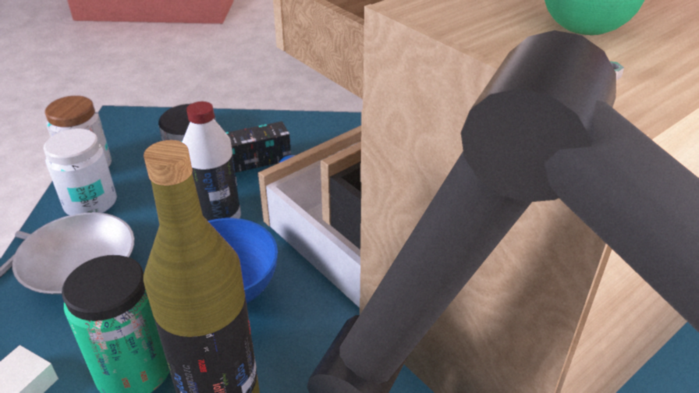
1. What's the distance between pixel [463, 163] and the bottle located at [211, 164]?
0.476 m.
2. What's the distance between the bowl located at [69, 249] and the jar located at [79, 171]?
0.096 m.
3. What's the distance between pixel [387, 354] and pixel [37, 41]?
2.638 m.
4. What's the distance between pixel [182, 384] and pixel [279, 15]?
0.341 m.
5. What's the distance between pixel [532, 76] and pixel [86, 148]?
0.646 m.
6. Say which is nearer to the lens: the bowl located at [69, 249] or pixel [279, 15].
Pixel [279, 15].
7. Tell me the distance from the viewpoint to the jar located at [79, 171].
0.791 m.
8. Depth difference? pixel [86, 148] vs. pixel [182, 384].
0.234 m.
